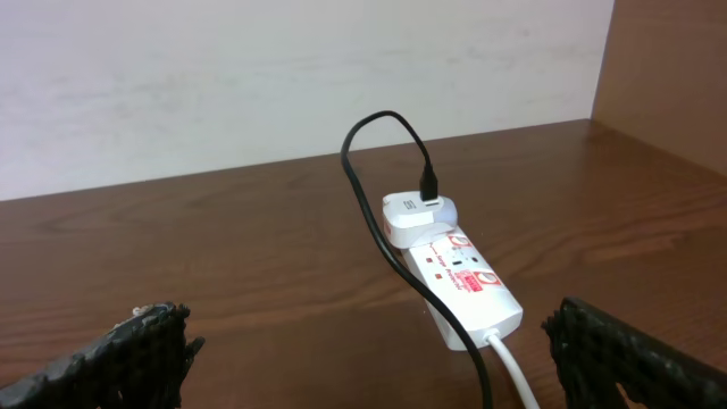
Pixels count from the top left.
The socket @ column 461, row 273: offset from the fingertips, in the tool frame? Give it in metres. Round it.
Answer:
0.09 right / 0.12 down / 0.19 forward
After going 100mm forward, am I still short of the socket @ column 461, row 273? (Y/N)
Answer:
Y
